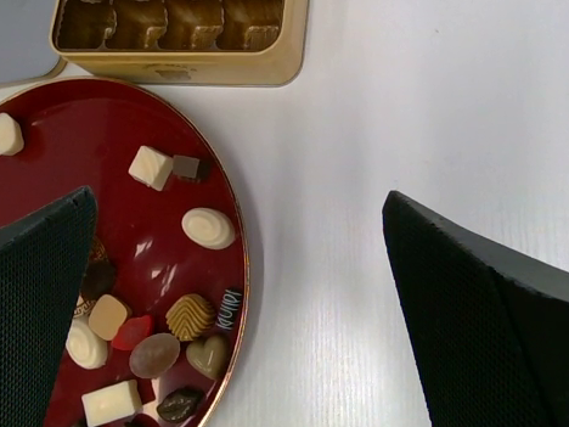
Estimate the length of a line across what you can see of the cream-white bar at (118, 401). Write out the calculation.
True size ≈ 3.8 cm
Endpoints: (85, 412), (137, 395)
Size in pixels = √((137 − 85)² + (412 − 395)²) = 55 px
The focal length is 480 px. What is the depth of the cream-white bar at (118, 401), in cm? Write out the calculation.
Depth = focal length × true size / size in pixels = 480 × 3.8 / 55 = 33.2 cm
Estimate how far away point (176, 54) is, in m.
0.317
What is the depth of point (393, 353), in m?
0.289
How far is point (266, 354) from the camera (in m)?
0.311
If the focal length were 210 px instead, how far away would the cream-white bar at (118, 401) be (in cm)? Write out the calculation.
Depth = focal length × true size / size in pixels = 210 × 3.8 / 55 = 14.5 cm
